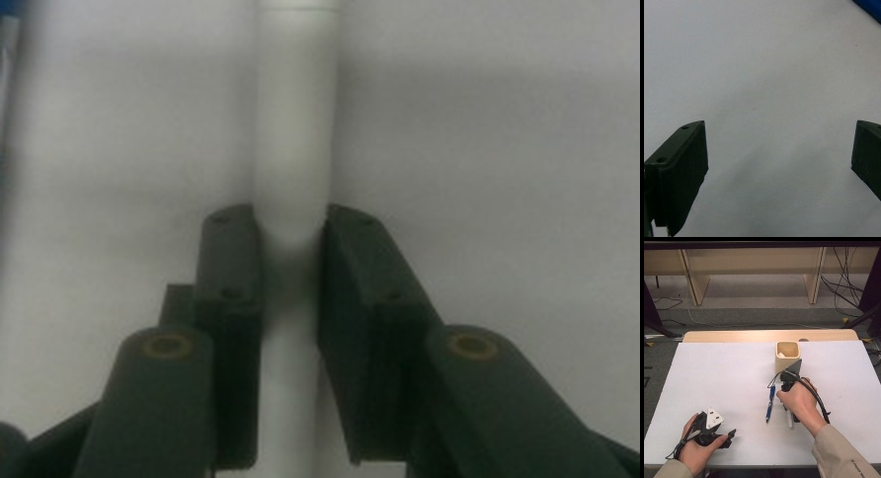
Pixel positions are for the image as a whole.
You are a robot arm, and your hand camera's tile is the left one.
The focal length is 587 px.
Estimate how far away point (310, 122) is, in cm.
8.1
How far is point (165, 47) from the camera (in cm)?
10.2
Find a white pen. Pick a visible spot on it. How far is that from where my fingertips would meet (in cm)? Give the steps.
Where the fingertips would meet: pixel (282, 246), depth ≈ 11.2 cm
White pen: pixel (294, 92), depth ≈ 7.9 cm
Ahead = object depth − fingertip depth = 7.9 − 11.2 = -3.3 cm
Right of the fingertips ≈ -0.1 cm
Down from the fingertips ≈ -2.3 cm
Total distance = √(ahead² + right² + down²) = √((-3.3)² + (-0.1)² + (-2.3)²) = 4.0 cm
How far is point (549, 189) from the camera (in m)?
0.105
